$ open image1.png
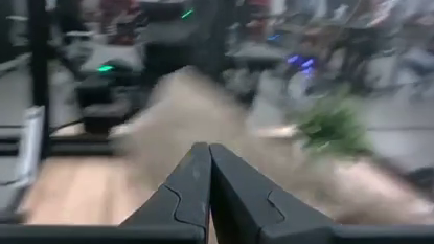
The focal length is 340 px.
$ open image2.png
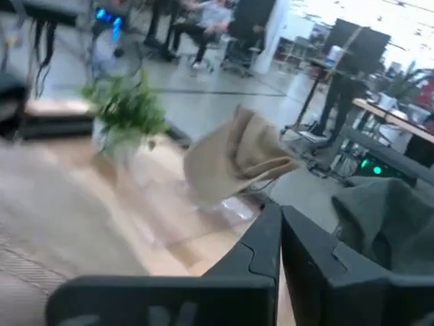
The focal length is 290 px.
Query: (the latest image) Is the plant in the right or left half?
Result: left
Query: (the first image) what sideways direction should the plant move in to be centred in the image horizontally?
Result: left
